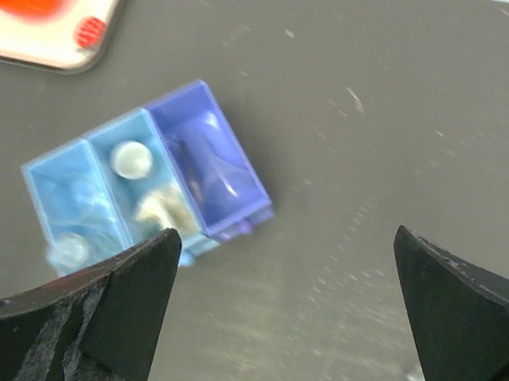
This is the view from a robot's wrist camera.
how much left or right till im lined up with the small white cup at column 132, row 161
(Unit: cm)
left by 19.2 centimetres
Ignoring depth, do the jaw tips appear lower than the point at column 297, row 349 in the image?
no
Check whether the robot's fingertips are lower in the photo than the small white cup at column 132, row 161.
yes
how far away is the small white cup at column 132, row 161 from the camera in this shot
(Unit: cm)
approx. 43.5 centimetres
